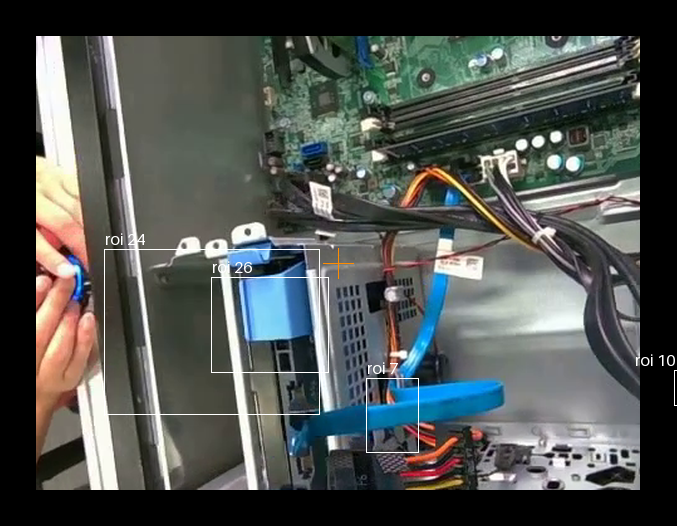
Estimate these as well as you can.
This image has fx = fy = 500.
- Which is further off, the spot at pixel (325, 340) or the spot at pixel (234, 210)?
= spot at pixel (234, 210)
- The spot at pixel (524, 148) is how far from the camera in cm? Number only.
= 27.7
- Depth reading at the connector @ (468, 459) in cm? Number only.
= 17.9
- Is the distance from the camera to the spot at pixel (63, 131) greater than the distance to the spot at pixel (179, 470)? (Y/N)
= Y
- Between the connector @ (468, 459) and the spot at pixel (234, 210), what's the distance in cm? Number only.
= 20.3
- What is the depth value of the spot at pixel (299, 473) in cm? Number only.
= 20.3
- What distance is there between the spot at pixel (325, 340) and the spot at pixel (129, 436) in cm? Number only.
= 10.1
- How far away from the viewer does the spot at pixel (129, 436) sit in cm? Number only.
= 21.9
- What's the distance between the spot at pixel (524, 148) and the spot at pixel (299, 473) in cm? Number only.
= 20.6
